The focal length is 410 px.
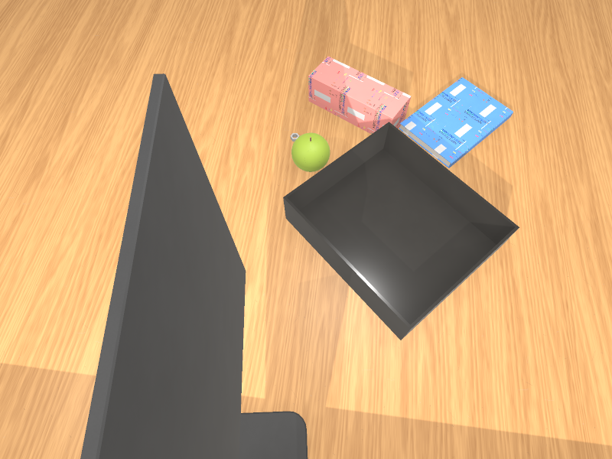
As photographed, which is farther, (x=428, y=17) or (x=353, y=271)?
(x=428, y=17)

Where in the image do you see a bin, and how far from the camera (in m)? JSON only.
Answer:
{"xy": [396, 226], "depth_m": 0.747}

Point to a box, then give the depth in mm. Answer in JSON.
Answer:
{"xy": [356, 96], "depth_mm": 802}

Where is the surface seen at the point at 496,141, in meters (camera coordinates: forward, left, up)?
(0.835, -0.389, 0.179)

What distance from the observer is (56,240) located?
75.0 cm

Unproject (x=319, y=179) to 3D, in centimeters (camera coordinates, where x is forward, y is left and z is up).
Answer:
(73.0, -2.4, 9.0)

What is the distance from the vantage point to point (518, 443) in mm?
586

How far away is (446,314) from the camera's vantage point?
26.54 inches

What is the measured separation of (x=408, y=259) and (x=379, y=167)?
20.0 centimetres

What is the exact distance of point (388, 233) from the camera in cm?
74.0

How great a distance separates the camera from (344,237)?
0.738m

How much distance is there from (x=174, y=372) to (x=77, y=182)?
674 mm

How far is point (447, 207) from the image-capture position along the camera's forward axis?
30.03 inches

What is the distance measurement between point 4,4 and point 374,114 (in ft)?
3.385

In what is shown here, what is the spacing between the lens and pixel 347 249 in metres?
0.728

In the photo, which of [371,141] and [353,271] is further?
[371,141]

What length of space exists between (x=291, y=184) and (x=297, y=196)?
8.3 cm

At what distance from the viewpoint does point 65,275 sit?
2.358 feet

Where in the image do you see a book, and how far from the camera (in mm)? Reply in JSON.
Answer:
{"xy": [455, 122], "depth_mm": 840}

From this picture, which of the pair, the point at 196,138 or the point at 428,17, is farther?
the point at 428,17
